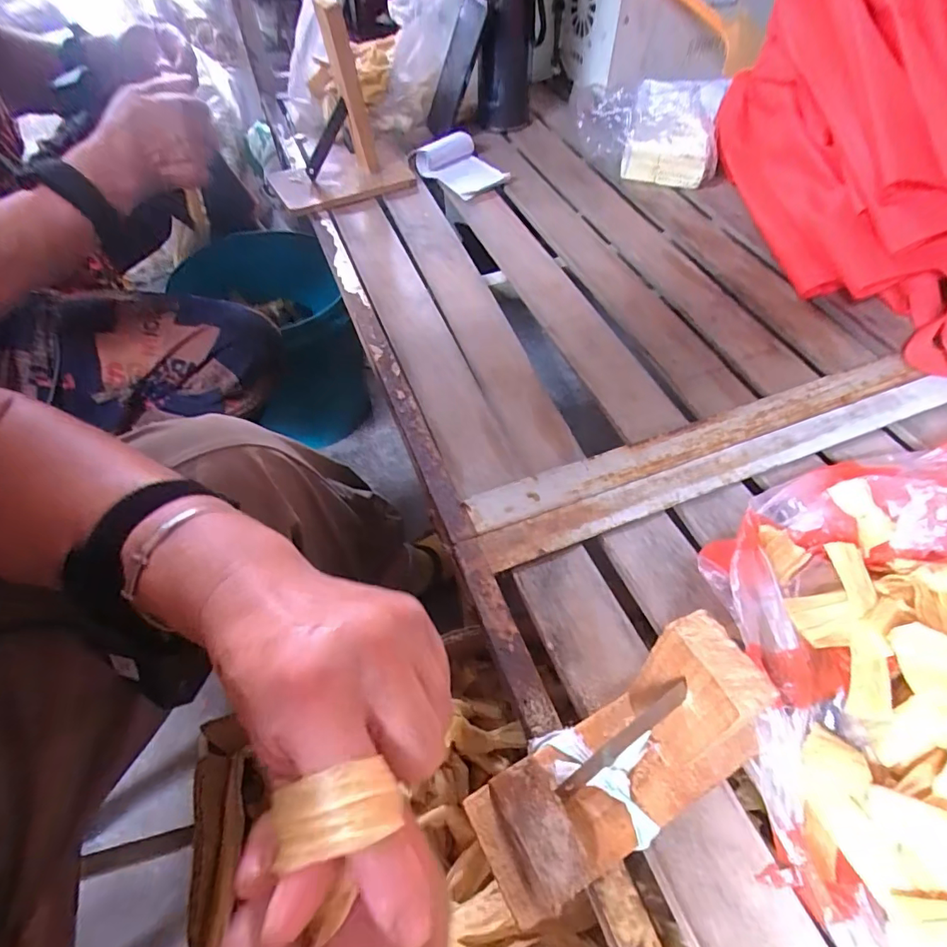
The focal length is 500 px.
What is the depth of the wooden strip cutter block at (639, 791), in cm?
23.5
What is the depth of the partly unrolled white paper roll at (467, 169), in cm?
68.1
